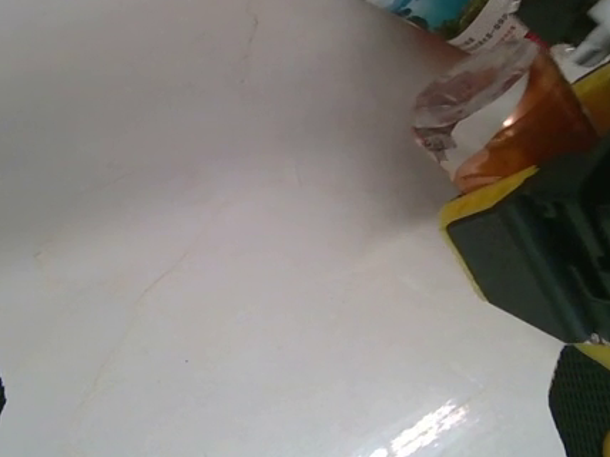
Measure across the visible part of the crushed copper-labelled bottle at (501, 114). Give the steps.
True size ≈ 5.4 cm
Edge pixels: (425, 148), (570, 85)
Size in the image = √((570 - 425)² + (148 - 85)²) = 158 px
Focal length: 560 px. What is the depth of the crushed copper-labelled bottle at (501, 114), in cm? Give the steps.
Distance = focal length × true size / size in the image = 560 × 5.4 / 158 = 19.1 cm
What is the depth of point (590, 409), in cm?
8.3
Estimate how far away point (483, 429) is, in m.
0.257
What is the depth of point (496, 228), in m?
0.177
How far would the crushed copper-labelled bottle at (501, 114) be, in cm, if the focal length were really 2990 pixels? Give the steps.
Distance = focal length × true size / size in the image = 2990 × 5.4 / 158 = 102.2 cm
